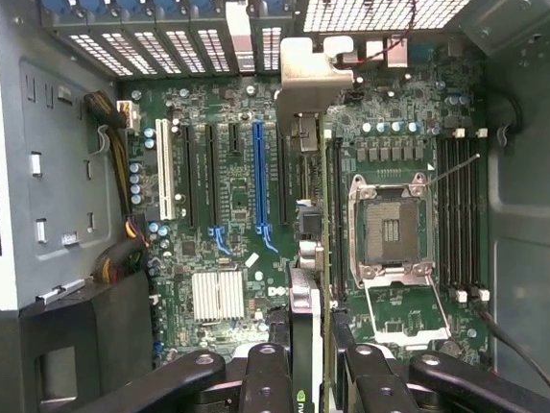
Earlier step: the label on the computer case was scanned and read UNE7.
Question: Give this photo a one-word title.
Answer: Motherboard

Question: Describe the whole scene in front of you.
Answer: I'm looking into an open computer case with a green motherboard full of slots, connectors and chips. A black gripper reaches in from the bottom edge, holding a card with a metal bracket seen edge-on. The grey metal walls of the case surround the board, with vented slot covers along the top.

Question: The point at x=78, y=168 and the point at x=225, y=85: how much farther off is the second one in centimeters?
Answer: Depth difference is 7 cm.

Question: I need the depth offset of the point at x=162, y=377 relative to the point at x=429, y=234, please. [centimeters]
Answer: Approximately -24 cm.

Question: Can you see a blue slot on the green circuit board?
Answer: Yes, there is a long blue slot on the board.

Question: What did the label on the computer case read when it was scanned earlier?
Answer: The label read UNE7.

